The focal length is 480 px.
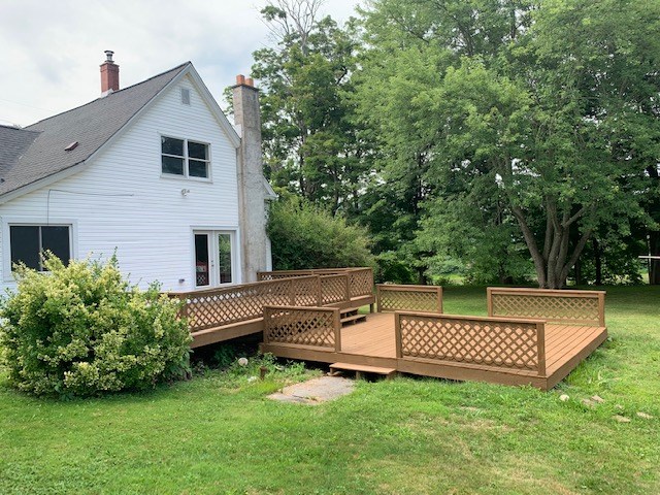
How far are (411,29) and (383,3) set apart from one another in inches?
69.2

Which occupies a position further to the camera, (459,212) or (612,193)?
(459,212)

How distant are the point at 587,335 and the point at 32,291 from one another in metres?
9.06

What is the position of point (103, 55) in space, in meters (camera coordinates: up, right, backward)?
(6.20, -7.30, -15.53)

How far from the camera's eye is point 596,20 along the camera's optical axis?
13836 millimetres

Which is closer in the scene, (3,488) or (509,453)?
(3,488)

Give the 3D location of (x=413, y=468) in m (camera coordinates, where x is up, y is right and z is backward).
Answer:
(-1.84, 0.69, -4.01)

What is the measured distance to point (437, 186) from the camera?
20.4 meters

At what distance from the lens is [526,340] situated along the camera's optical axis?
21.6 ft

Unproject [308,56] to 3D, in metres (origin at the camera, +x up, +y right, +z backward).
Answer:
(11.05, -1.22, -27.81)

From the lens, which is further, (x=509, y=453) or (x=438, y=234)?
(x=438, y=234)

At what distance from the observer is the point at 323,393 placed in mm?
6746

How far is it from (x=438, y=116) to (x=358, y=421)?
1306 cm

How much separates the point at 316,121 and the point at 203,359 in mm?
20224

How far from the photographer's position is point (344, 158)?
26.7 meters

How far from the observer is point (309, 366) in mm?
8648

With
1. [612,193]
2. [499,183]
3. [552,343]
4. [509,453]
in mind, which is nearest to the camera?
[509,453]

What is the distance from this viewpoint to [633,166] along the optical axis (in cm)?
1577

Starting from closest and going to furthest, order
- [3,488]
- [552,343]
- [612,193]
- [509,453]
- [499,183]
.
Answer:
1. [3,488]
2. [509,453]
3. [552,343]
4. [612,193]
5. [499,183]

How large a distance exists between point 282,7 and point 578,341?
28554 mm

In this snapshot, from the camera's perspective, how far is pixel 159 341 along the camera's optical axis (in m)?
6.91

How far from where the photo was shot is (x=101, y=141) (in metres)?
11.4

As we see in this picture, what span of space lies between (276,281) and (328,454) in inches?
253
